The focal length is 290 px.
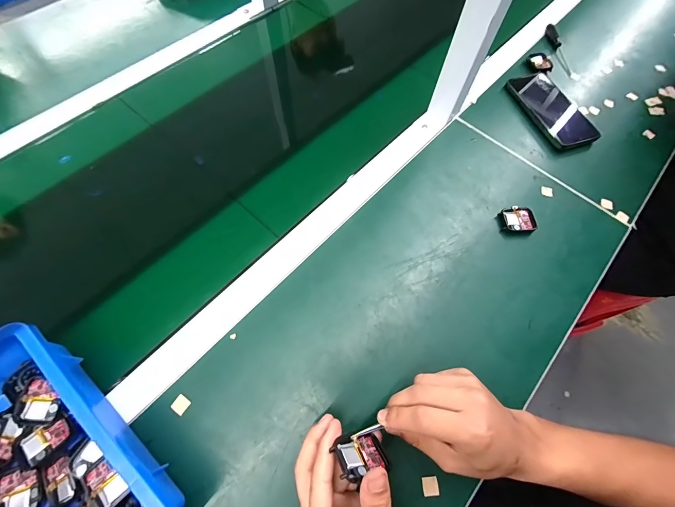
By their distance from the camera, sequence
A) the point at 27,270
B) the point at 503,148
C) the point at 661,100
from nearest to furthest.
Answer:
1. the point at 503,148
2. the point at 661,100
3. the point at 27,270

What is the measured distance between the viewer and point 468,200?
424 millimetres

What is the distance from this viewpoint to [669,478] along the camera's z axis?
0.880 ft

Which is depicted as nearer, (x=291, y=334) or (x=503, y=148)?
(x=291, y=334)

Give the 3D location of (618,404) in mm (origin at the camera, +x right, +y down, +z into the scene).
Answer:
(968, 519, 1006)

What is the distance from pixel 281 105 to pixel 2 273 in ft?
3.65

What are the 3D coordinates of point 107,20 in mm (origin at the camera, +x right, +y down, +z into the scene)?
(-483, -488, 613)

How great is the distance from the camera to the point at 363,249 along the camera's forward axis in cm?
38.3

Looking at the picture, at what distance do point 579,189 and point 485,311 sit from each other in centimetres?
25.3

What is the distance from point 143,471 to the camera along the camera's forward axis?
0.24 metres

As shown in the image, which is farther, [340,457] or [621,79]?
[621,79]

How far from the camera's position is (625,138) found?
490 millimetres

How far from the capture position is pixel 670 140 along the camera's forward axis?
494 millimetres

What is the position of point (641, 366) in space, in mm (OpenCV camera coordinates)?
(1109, 410, 1066)

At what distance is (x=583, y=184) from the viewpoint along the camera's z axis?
43.8 centimetres

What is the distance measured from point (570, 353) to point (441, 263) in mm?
1059

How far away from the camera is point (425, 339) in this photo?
1.143 feet

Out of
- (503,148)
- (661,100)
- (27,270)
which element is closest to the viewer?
(503,148)

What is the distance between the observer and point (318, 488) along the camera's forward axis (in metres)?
0.23

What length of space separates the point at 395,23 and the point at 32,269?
6.209ft

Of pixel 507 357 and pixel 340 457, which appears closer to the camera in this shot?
pixel 340 457

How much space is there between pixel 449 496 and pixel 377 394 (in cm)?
11.3

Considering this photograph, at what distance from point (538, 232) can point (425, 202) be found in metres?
0.16
